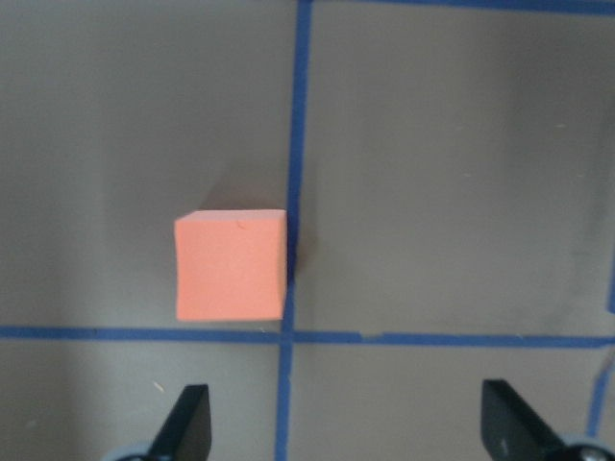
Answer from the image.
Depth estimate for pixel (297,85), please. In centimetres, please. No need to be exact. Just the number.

30

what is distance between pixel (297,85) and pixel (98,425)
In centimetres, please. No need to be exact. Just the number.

29

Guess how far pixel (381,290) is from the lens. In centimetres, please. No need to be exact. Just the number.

32

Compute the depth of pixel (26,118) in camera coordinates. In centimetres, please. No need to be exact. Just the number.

29

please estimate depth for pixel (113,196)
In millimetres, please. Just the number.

303

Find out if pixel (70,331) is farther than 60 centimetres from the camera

no

